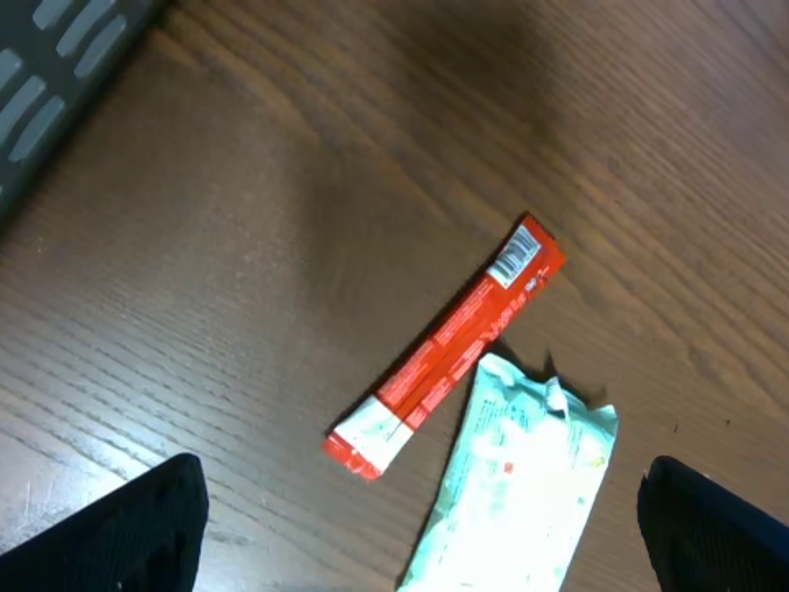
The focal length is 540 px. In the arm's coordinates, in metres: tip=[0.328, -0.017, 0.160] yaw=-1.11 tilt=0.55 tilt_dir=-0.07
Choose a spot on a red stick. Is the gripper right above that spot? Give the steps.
Red stick: at (449, 346)
Going straight down, the gripper lands at: (315, 369)
Error right in the image ≈ 0.064 m
Error up in the image ≈ 0.010 m
Image right, in the arm's axes = (cos(yaw), sin(yaw)) = (cos(-1.11), sin(-1.11)) = (0.445, -0.896)
Image up, in the arm's axes = (-sin(yaw), cos(yaw)) = (0.896, 0.445)
Move = error right · image right + error up · image up = 0.064 · (0.445, -0.896) + 0.010 · (0.896, 0.445) = (0.037, -0.053) m
New position = tip + move = (0.328, -0.017) + (0.037, -0.053) = (0.365, -0.070) m
Distance to move = √(0.037² + (-0.053)²) = 0.065 m
Lined up (within 0.02 m)? 0.065 ≥ 0.02, so no
